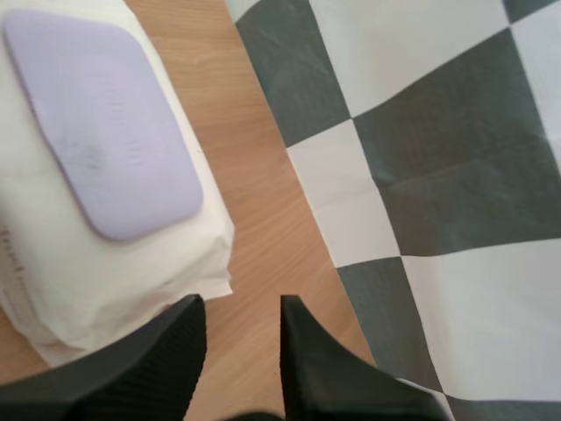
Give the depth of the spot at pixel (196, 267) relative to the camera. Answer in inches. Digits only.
8.0
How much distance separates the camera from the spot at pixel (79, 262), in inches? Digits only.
5.7
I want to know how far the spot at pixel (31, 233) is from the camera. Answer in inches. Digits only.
5.4
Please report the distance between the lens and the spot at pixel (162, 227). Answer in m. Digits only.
0.172
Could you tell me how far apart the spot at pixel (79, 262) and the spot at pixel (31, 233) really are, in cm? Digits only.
2.1
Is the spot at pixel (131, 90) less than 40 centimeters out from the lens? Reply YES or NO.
YES
